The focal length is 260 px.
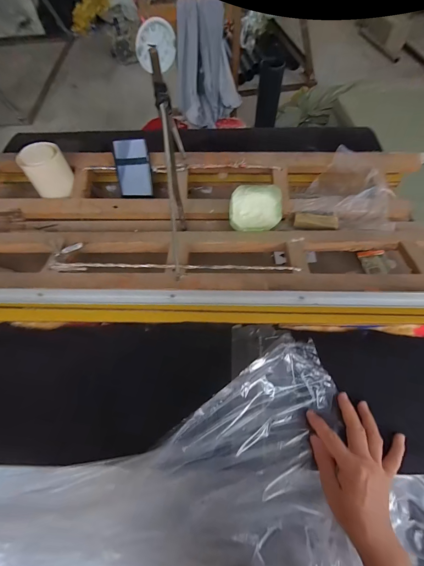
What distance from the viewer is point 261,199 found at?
1.742 ft

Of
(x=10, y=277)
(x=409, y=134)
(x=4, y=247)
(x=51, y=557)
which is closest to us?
(x=51, y=557)

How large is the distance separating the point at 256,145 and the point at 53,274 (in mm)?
648

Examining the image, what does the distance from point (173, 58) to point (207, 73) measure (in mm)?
151

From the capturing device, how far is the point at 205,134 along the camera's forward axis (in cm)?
79.1

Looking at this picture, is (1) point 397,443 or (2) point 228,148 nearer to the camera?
(1) point 397,443

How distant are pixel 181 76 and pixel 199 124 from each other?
19.3cm

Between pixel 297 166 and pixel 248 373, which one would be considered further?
pixel 297 166

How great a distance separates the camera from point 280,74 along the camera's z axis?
104.0cm

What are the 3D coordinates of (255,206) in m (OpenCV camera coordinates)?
(0.087, -0.154, 0.532)

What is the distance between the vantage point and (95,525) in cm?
33.3

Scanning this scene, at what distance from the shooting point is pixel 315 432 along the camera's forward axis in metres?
0.37

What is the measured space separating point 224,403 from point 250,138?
2.360 ft

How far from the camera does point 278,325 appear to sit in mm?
471

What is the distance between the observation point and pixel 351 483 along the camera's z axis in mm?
321

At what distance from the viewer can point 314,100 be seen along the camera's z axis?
146.7 centimetres

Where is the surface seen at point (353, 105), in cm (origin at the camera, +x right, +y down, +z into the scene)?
(87.4, -109.3, 163.4)

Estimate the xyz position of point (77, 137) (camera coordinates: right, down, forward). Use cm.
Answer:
(-37.3, -40.2, 73.4)

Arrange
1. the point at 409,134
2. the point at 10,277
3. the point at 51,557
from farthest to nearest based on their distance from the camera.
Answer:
the point at 409,134 > the point at 10,277 > the point at 51,557

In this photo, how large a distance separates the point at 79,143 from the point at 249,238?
52.6cm

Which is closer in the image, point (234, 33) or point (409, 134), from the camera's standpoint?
point (234, 33)

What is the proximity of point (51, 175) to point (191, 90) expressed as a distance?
0.82 m

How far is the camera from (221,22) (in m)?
0.98
